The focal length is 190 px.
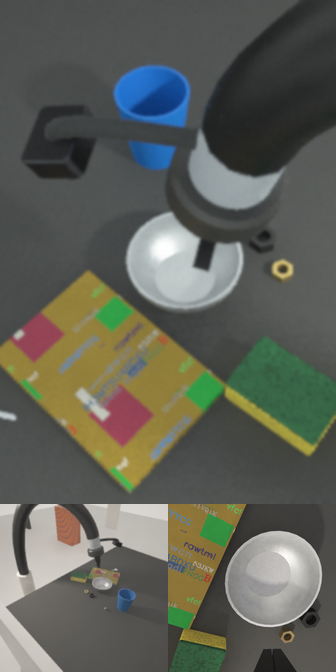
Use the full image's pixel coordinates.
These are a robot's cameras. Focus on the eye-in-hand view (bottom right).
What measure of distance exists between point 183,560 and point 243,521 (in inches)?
3.30

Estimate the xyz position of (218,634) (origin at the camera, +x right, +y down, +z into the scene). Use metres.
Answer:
(-0.047, 0.067, 0.270)

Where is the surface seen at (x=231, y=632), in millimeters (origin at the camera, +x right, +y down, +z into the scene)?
(-29, 65, 272)

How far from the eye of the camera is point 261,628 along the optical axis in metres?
0.28

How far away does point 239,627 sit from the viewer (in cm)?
27.1

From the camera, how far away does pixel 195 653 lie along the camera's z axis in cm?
23.4

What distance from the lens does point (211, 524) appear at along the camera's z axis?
21.2cm

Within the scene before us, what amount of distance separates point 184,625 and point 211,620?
35mm

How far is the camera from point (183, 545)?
21.5 centimetres

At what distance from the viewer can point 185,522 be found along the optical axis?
20.8 cm

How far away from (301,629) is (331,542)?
0.441ft

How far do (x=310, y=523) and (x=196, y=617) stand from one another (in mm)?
195

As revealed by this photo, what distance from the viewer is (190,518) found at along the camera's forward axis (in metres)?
0.21

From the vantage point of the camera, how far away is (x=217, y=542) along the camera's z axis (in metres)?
0.22
